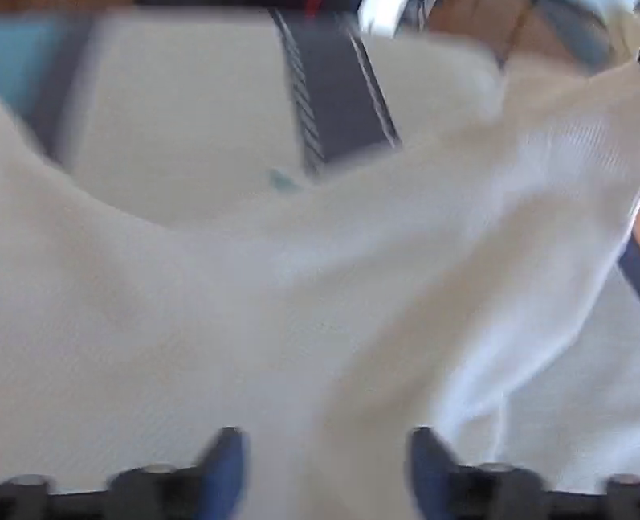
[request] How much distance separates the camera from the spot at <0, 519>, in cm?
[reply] 7.9 cm
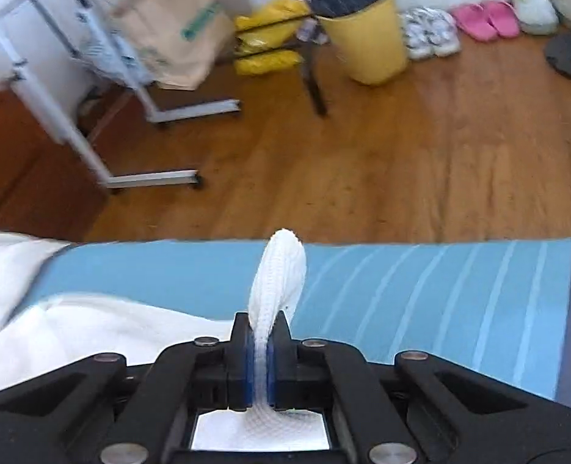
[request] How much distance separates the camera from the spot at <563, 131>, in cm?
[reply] 82.0 cm
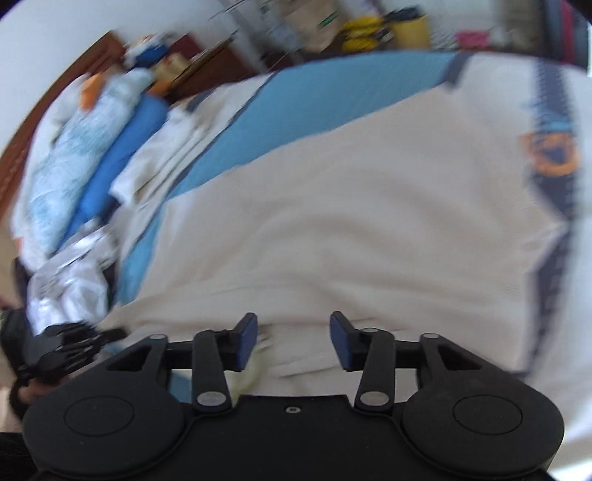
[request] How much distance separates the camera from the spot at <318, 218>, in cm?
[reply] 25.7 cm
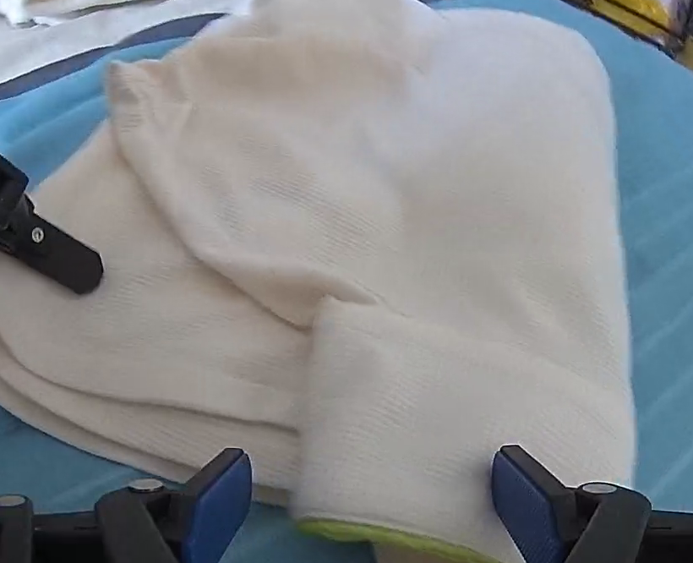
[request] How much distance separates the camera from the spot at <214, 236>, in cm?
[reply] 24.0 cm
